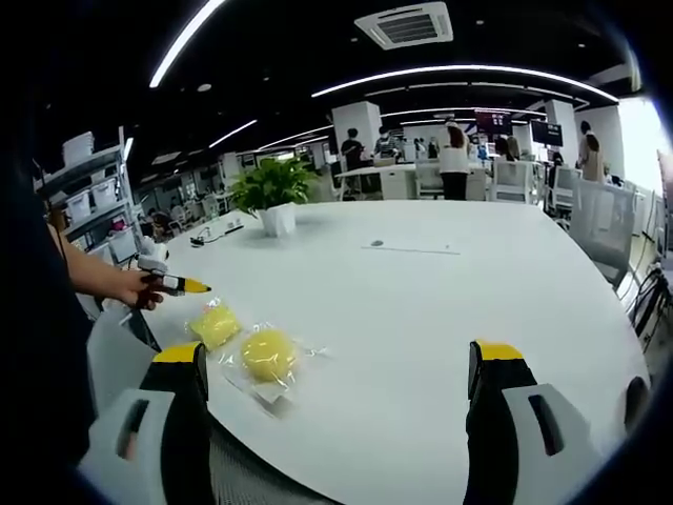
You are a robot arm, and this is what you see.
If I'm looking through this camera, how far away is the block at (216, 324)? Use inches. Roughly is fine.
14
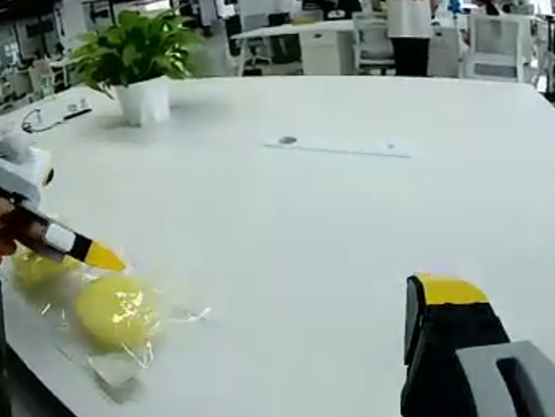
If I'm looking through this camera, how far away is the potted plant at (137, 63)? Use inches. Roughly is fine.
30
